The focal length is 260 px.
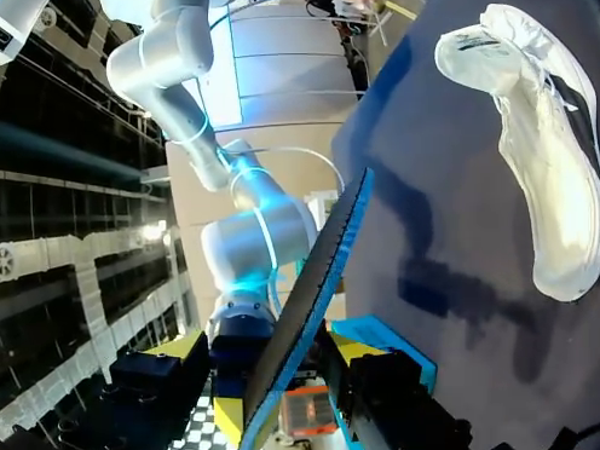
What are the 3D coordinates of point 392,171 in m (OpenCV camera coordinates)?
(0.223, -0.128, 0.576)

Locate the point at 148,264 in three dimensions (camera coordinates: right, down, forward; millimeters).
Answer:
(-3859, 989, 5661)

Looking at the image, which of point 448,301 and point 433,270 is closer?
point 448,301

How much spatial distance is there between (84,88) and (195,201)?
168.03 inches

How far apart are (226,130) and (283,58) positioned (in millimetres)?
932

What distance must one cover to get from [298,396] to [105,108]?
6705 mm

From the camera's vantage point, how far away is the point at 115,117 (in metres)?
4.365

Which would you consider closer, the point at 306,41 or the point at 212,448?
the point at 306,41

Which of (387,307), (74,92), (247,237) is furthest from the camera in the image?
(74,92)

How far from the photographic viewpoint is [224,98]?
1.711 m

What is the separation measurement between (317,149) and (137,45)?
2.038m

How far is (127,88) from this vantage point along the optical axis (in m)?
0.313

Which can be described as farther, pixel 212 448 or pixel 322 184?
pixel 212 448

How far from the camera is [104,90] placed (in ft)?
12.298

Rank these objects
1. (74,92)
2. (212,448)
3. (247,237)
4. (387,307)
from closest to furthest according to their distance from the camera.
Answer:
(247,237) → (387,307) → (74,92) → (212,448)

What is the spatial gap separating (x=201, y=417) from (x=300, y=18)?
8.197 metres

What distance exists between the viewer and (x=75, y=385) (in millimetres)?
2466

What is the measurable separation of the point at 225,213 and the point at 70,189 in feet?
12.120

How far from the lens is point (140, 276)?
5.336 metres

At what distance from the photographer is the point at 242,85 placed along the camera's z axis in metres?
2.059

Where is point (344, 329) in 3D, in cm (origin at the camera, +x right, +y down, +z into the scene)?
(12.8, 28.6, 65.9)

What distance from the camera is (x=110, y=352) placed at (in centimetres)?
364.3

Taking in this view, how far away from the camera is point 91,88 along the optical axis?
11.151 ft
